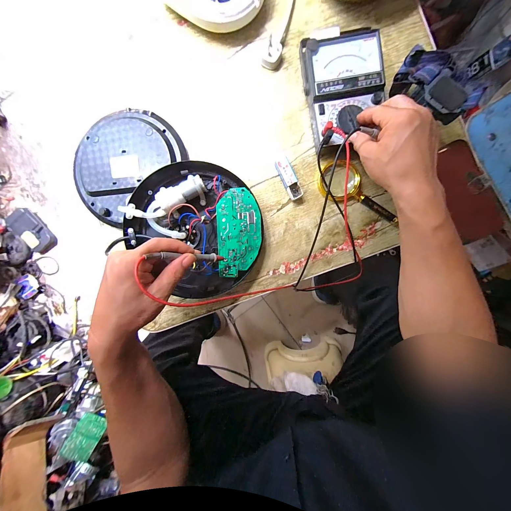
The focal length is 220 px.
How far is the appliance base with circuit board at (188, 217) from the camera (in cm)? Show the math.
Edge pixels: (122, 230), (263, 230)
Real size ≈ 24.0 cm
Size in pixels = 263 − 122 = 141 px
Depth = focal length × real size / size in pixels = 220 × 24.0 / 141 = 37.4 cm
